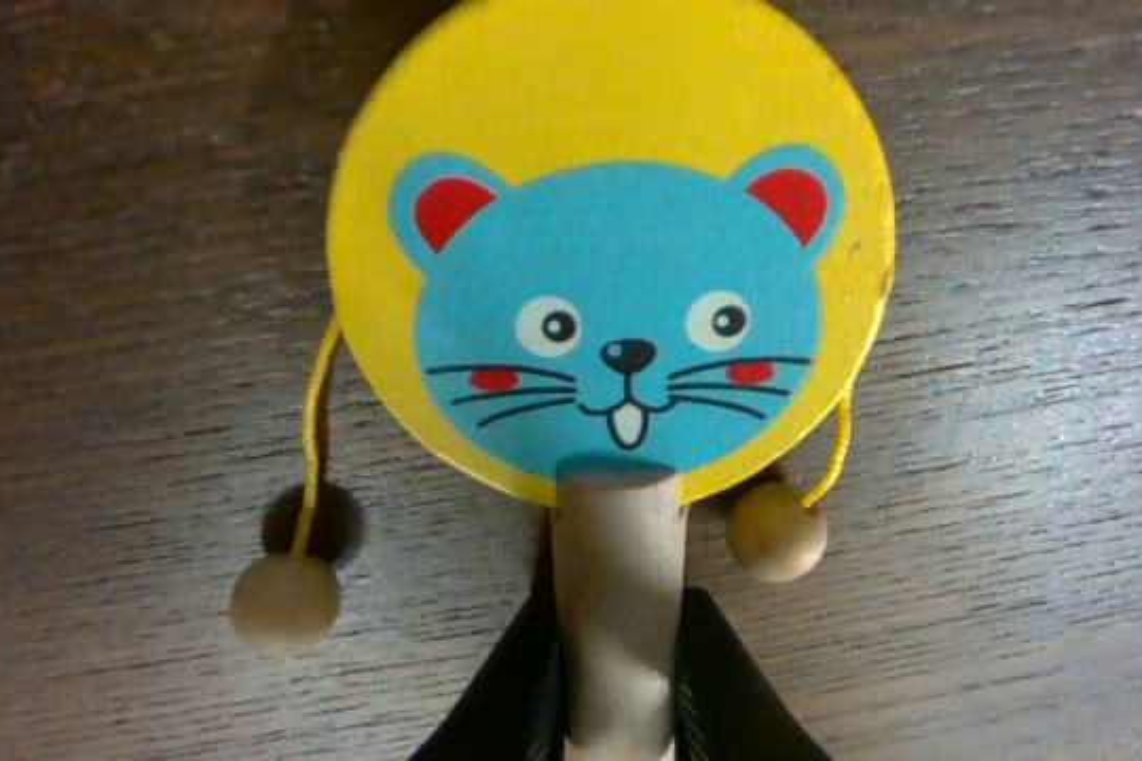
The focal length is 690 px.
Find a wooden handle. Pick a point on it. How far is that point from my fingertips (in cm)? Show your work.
Where the fingertips would meet: pixel (619, 625), depth ≈ 9.5 cm
Wooden handle: pixel (620, 516), depth ≈ 7.5 cm
Forward = object depth - fingertip depth = 7.5 - 9.5 = -2.0 cm
Right of the fingertips ≈ 0.0 cm
Down from the fingertips ≈ -1.9 cm
Total distance = √(forward² + right² + down²) = √((-2.0)² + 0.0² + (-1.9)²) = 2.8 cm
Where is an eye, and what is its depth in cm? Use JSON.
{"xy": [720, 313], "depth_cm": 6.8}
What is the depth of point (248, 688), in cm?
10.2
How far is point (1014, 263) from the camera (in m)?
0.077
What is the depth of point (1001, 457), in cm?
9.1
